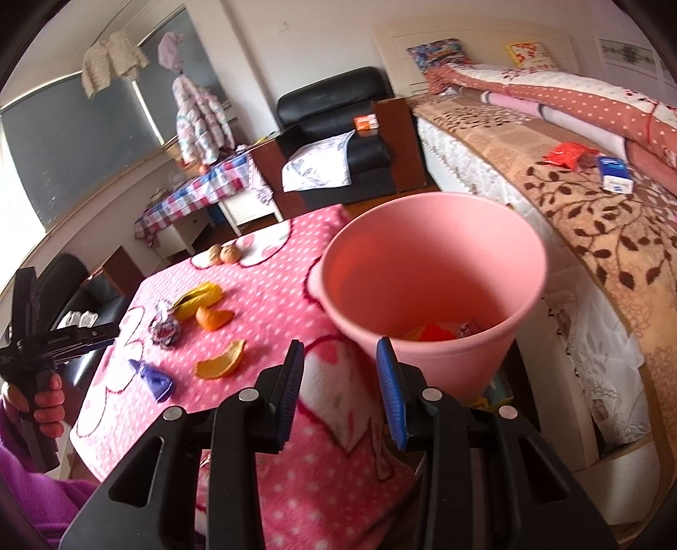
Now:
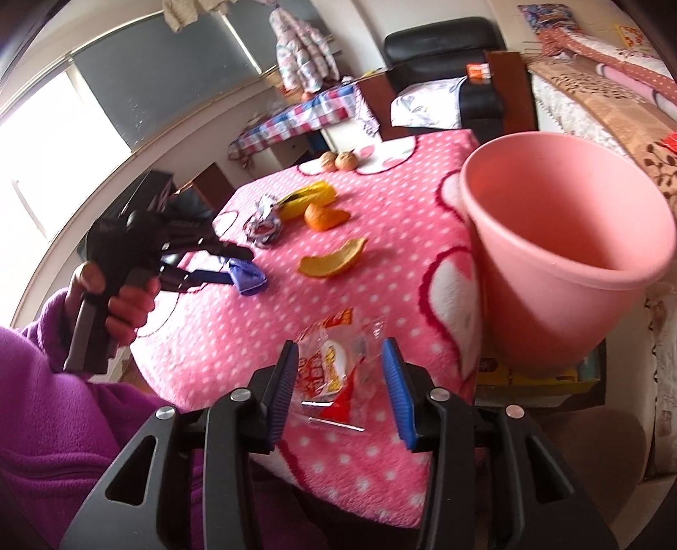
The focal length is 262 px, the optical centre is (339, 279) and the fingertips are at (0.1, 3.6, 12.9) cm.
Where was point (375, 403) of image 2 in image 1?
[270, 479]
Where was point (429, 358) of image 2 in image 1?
[303, 440]
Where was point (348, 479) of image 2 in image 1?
[267, 536]
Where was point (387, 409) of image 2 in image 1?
[281, 483]
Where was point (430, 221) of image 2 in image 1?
[298, 315]
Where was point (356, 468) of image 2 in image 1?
[270, 529]
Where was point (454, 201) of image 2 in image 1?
[318, 292]
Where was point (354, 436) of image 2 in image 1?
[262, 505]
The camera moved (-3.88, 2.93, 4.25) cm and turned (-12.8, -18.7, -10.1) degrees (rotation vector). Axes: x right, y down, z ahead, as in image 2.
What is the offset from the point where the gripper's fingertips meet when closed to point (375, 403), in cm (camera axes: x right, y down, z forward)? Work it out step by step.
Same point in image 1: (270, 479)
Lens distortion: too large to triangulate
Depth ≈ 14.2 cm
Right of the camera ≈ 2.1 cm
Down from the camera ≈ 7.4 cm
From the fingertips = (right, down, depth) - fingertips = (2.1, 7.4, 14.2) - (0.1, 3.6, 12.9) = (2.0, 3.8, 1.3) cm
Between the fingers? no
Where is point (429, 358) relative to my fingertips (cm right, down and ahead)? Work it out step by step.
Same point in image 1: (303, 440)
Lens distortion: too large to triangulate
Depth ≈ 14.4 cm
Right of the camera ≈ 5.3 cm
Down from the camera ≈ 4.7 cm
From the fingertips = (right, down, depth) - fingertips = (5.3, 4.7, 14.4) - (0.1, 3.6, 12.9) = (5.2, 1.1, 1.5) cm
Between the fingers? no
